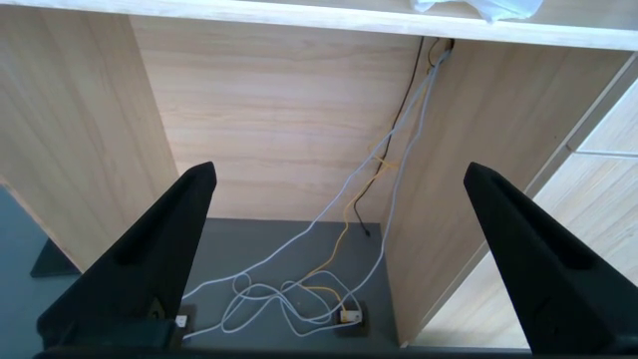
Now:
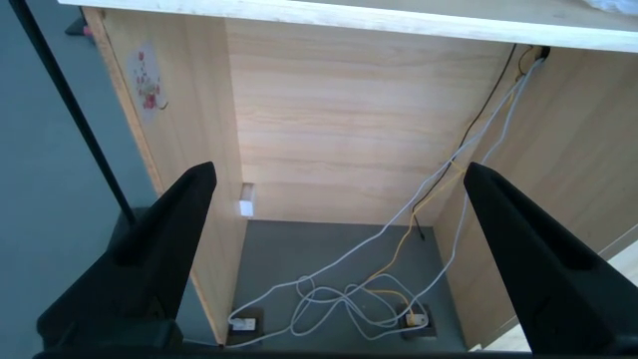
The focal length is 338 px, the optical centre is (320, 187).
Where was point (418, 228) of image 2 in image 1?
[361, 225]
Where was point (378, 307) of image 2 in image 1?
[313, 304]
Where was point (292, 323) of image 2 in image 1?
[223, 320]
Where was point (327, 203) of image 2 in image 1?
[268, 200]
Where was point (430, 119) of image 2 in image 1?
[354, 113]
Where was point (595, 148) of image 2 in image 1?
[483, 138]
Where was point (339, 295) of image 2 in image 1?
[274, 292]
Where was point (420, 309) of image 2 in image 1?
[355, 306]
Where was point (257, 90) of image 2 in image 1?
[176, 85]
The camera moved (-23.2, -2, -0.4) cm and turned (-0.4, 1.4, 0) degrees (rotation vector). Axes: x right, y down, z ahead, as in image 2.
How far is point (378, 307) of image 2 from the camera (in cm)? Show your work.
Match in image 1: (313, 304)
Lens distortion: small
Without the rotation = (313, 304) rotated by (0.4, -1.4, 0) degrees = (305, 301)
Disparity in x = 305 - 378 = -73 px
Pixels from centre = 305 - 320 = -15 px
Depth = (focal length * move right - pixels from centre * move ahead) / disparity = (338 * (-23.2) - (-15) * (-0.4)) / (-73) = (-7841.6 - 6) / (-73) = -7847.6 / (-73) = 107.5 cm
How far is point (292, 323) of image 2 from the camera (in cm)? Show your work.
Match in image 1: (223, 320)
Lens distortion: small
Without the rotation = (223, 320) rotated by (0.4, -1.4, 0) degrees = (214, 318)
Disparity in x = 214 - 292 = -78 px
Pixels from centre = 214 - 320 = -106 px
Depth = (focal length * move right - pixels from centre * move ahead) / disparity = (338 * (-23.2) - (-106) * (-0.4)) / (-78) = (-7841.6 - 42.4) / (-78) = -7884 / (-78) = 101.1 cm
